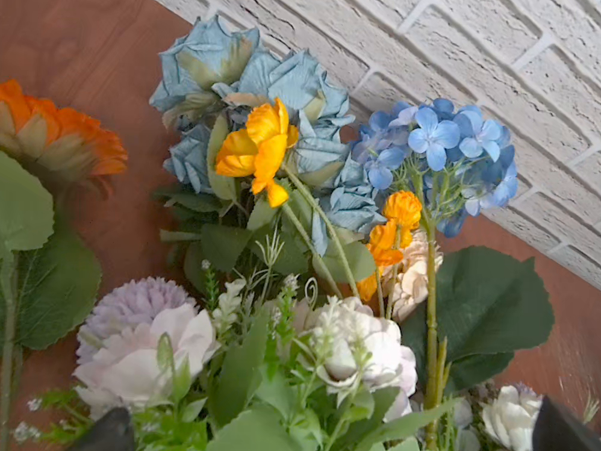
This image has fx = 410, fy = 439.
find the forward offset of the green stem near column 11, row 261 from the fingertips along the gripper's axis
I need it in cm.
11.5 cm.
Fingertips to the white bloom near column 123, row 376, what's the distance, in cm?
11.3 cm.
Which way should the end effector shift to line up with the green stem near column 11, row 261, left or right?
Left.
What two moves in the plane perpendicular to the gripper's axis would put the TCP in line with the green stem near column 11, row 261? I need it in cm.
Left 16.7 cm and down 3.7 cm.
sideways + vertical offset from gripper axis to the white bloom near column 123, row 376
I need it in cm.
Left 8.5 cm and down 4.9 cm.
